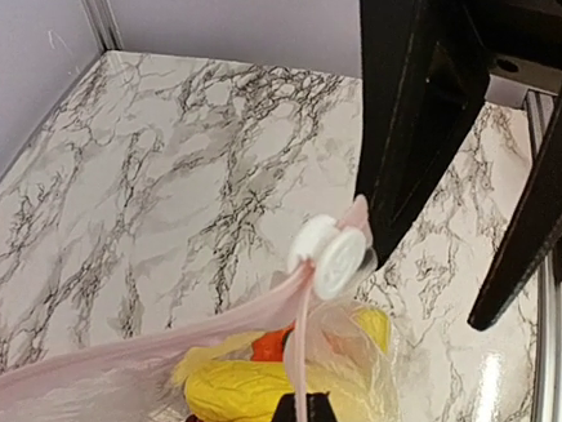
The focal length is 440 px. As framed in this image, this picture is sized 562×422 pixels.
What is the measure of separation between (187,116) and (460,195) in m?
0.37

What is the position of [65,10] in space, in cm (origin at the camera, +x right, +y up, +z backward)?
(-36.2, 32.4, -60.8)

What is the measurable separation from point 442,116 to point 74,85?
2.275 feet

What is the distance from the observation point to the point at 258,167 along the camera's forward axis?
521mm

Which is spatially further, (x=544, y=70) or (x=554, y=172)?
(x=544, y=70)

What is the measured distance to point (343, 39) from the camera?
0.60 metres

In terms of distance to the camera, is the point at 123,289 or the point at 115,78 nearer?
the point at 123,289

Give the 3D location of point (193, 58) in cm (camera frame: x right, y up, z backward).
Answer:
(-14.1, 24.2, -66.0)

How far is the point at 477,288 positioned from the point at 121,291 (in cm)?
36.9

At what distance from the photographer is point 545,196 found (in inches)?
2.82

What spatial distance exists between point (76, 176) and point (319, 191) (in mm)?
320

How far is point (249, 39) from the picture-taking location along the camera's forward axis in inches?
25.68

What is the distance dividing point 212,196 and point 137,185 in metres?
0.10

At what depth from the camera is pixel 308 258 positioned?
0.09 m

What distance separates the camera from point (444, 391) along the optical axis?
1.159 ft

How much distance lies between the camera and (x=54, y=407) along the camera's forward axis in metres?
0.36

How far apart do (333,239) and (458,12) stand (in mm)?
64

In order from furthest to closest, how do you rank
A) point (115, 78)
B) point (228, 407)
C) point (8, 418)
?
point (115, 78) > point (8, 418) > point (228, 407)

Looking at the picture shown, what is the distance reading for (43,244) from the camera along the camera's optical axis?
1.571 ft

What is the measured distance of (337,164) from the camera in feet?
1.68

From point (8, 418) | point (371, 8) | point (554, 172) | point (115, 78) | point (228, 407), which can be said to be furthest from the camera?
point (115, 78)

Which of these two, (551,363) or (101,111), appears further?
(101,111)

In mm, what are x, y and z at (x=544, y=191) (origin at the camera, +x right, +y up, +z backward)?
(50, 3, -72)
